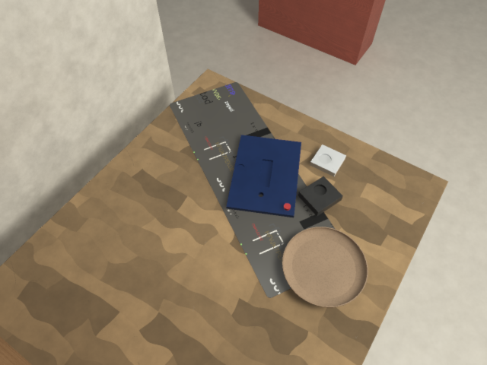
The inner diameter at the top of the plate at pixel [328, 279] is 170 millimetres.
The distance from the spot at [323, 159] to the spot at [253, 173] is 174 millimetres.
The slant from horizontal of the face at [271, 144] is 0 degrees.
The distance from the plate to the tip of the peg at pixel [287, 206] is 7 millimetres.
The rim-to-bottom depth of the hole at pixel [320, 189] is 8 millimetres.
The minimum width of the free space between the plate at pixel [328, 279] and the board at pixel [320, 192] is 35 millimetres.
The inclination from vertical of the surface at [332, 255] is 90 degrees.
